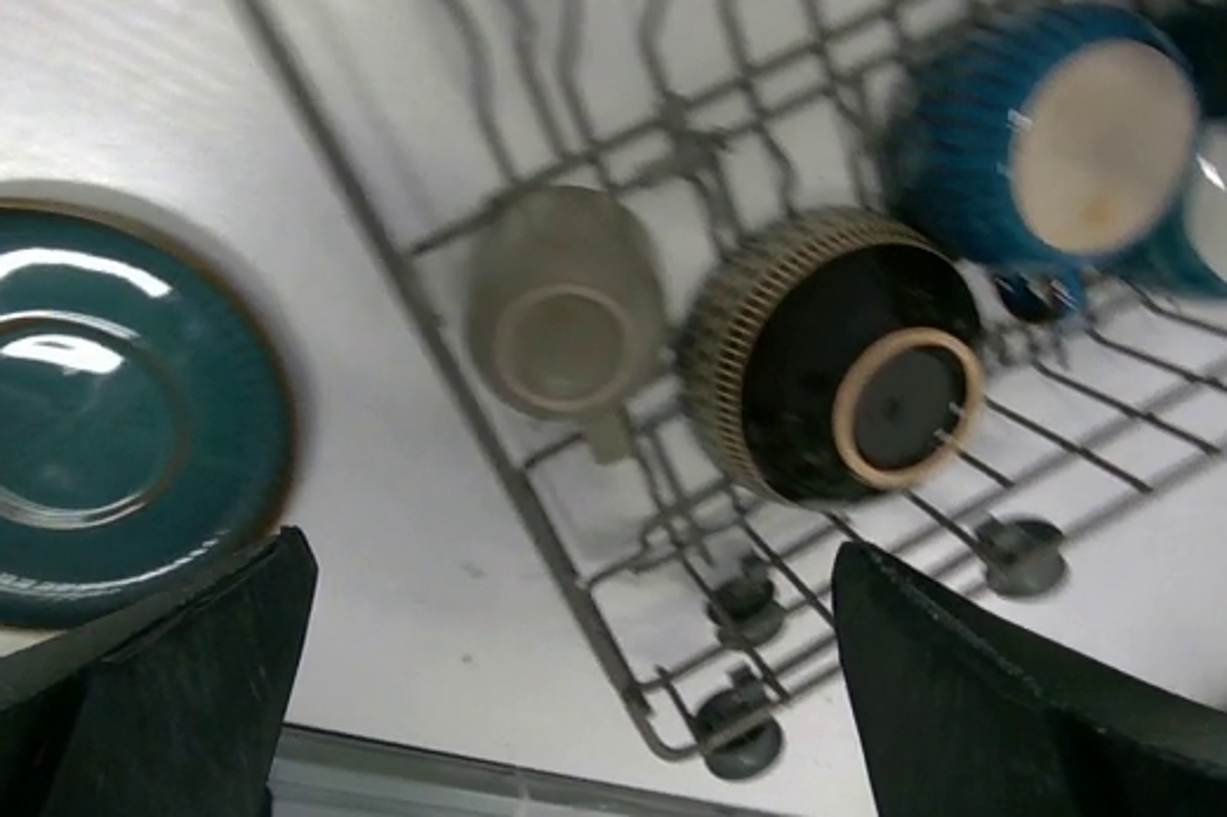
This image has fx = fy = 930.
* **the beige cup near (566,288) width (real) (inches):** 2.3
* **the dark bowl near (827,351) aperture needed (inches):** 3.9
* **distance from the rack near (695,50) to the dark bowl near (827,351) (inches):** 4.2
